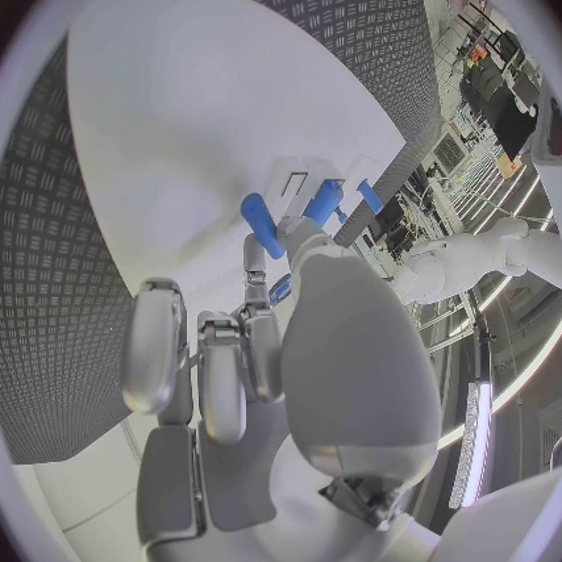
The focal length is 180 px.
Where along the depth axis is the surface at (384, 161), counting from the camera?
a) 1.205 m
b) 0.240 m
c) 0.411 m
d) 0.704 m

b

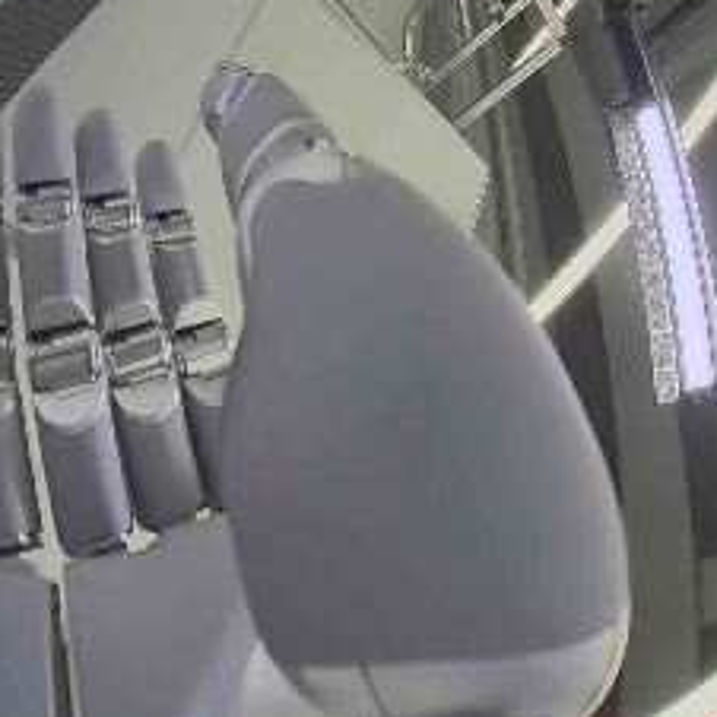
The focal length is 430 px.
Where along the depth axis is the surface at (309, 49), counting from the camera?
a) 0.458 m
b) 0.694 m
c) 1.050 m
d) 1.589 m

c

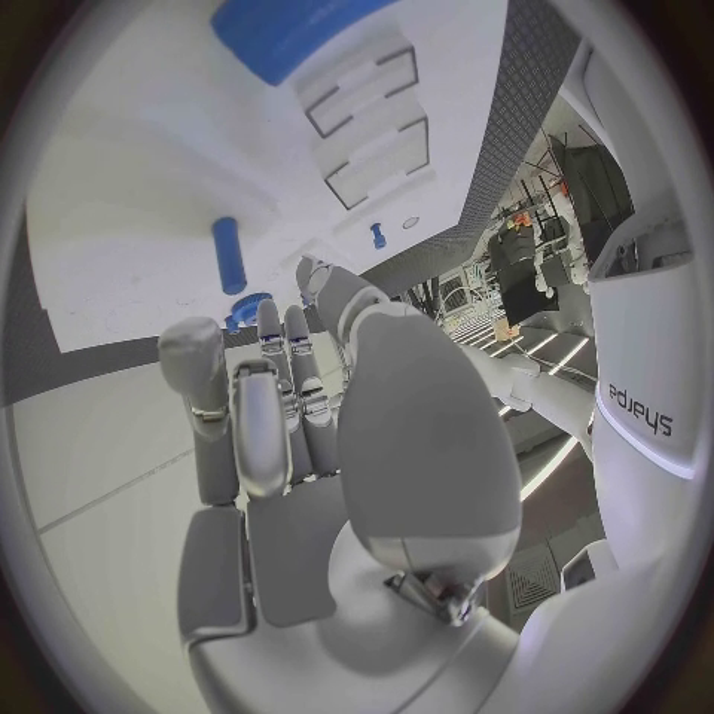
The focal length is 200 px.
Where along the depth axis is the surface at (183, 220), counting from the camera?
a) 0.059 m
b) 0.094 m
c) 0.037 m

b

